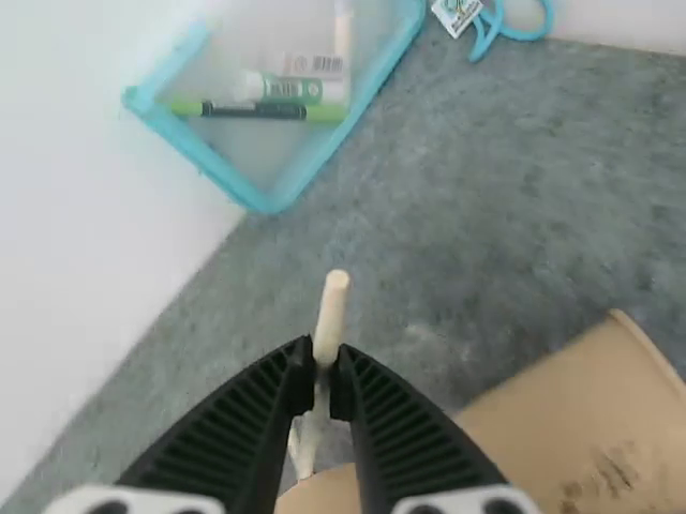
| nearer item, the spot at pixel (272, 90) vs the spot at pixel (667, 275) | The spot at pixel (667, 275). |
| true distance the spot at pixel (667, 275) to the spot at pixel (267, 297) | 220 millimetres. |
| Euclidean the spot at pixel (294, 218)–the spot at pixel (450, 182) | 110 millimetres. |
